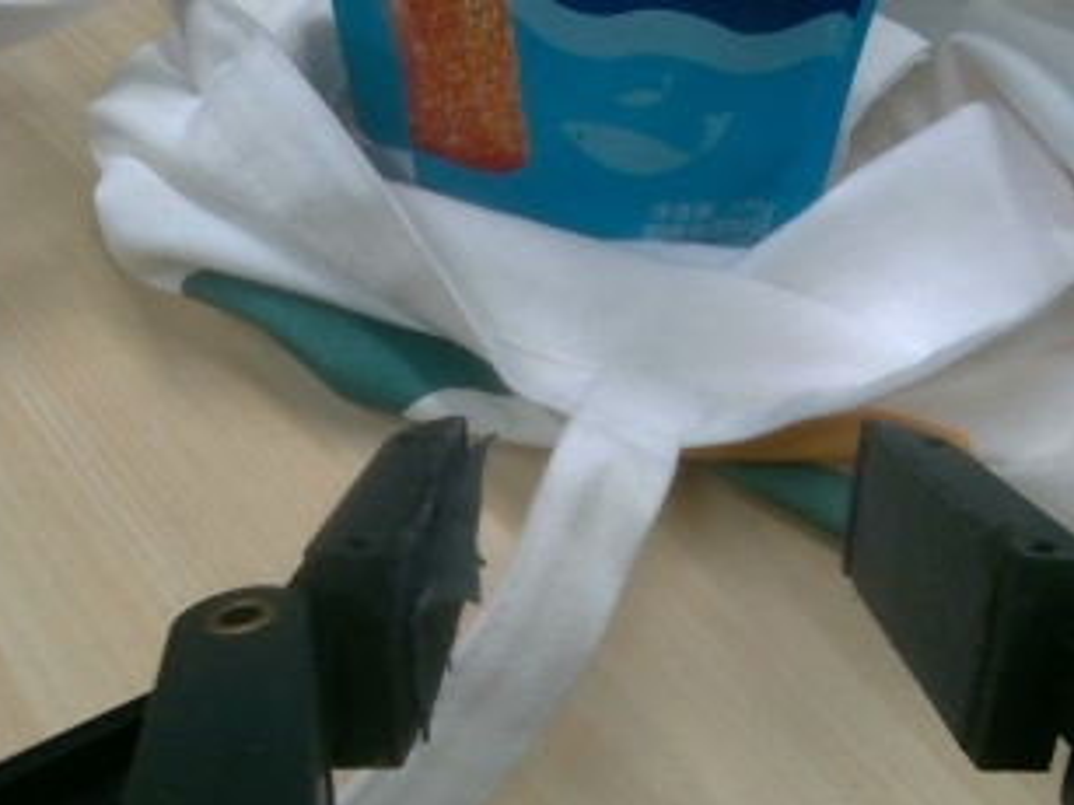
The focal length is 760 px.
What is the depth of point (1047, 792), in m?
0.155
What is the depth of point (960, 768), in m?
0.157
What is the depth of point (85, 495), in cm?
18.3
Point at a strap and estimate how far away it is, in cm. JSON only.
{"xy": [585, 526], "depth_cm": 14.0}
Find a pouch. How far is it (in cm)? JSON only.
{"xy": [673, 106], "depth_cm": 18.2}
